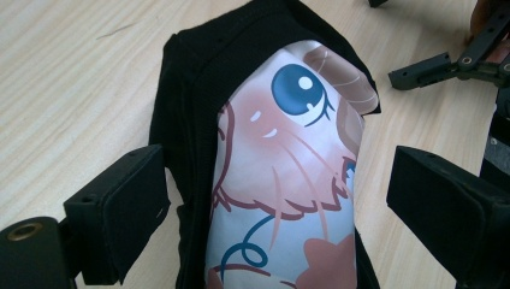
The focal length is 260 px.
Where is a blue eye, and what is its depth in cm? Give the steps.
Pixel: (300, 95)
Endpoints: (285, 66), (313, 122)
Size in the image = sqrt((313 - 285)^2 + (122 - 66)^2) = 63 px
Physical size: about 2.4 cm
Distance = focal length * physical size / size in the image = 260 * 2.4 / 63 = 9.9 cm
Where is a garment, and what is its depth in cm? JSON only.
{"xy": [214, 53], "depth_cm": 9.8}
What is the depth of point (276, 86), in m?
0.096
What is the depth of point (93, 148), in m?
0.166
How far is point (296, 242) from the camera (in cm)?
8.3
